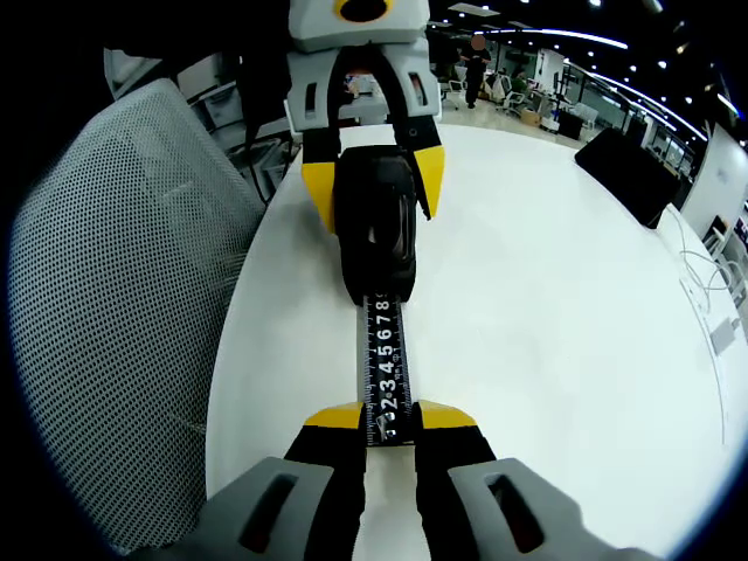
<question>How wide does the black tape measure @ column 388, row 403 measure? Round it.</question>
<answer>2 centimeters</answer>
